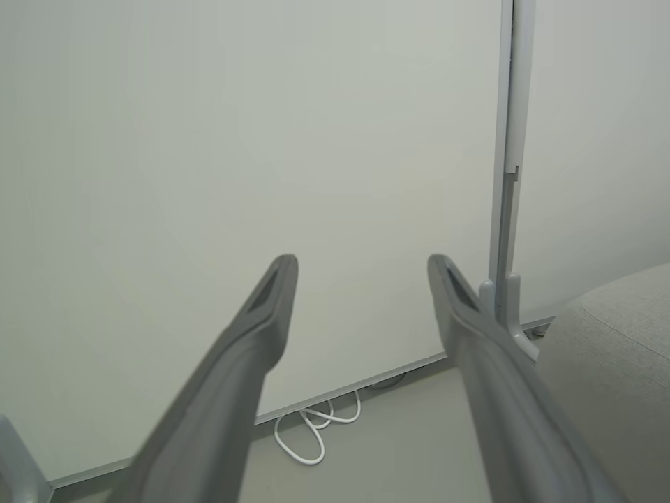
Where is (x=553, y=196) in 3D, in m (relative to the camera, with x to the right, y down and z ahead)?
(0.516, -0.130, 0.743)

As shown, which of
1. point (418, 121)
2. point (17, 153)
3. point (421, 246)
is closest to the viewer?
point (17, 153)

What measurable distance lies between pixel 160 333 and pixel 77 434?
0.237 m

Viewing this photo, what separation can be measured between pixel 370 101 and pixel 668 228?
3.403 feet

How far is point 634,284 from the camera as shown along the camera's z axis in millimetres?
477

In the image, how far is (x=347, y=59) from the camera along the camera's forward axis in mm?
539

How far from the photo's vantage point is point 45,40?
0.440 meters

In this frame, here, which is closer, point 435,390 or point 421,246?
point 421,246

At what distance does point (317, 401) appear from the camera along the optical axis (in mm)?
743

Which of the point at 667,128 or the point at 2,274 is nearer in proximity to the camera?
the point at 2,274

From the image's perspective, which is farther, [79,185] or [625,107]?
[625,107]

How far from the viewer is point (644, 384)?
36.5cm

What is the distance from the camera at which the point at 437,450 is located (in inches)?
25.93

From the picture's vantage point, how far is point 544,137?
2.249ft

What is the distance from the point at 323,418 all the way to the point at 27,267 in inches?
23.76

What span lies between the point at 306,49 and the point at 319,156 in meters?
0.163

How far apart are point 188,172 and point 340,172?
0.239 meters

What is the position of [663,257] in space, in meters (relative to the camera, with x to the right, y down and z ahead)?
(1.041, 0.021, 0.944)

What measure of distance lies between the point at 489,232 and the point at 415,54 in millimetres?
400

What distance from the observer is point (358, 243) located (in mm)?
649

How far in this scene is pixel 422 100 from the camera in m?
0.592

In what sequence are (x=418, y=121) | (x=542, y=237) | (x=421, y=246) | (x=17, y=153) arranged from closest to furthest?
(x=17, y=153)
(x=418, y=121)
(x=421, y=246)
(x=542, y=237)

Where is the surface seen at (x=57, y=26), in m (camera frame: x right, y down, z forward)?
(-0.354, -0.286, 0.438)
